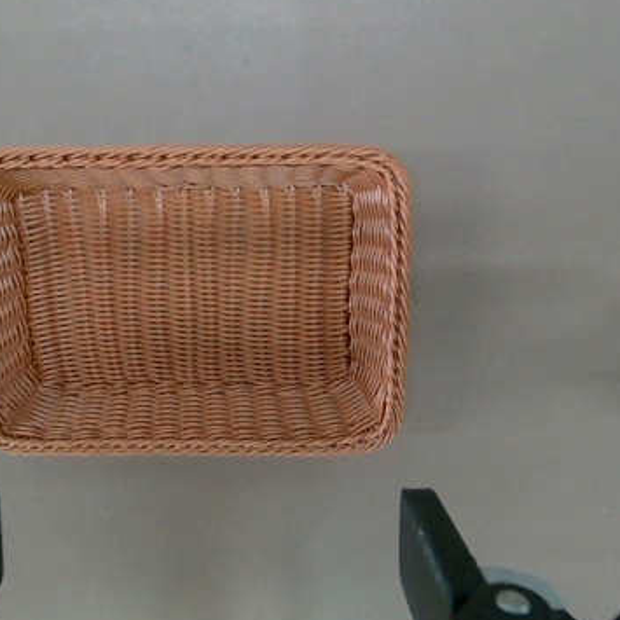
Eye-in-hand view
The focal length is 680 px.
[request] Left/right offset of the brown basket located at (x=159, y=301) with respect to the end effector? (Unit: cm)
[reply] Left by 6.1 centimetres
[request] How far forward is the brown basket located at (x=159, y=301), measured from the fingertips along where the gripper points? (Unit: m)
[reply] 0.399 metres
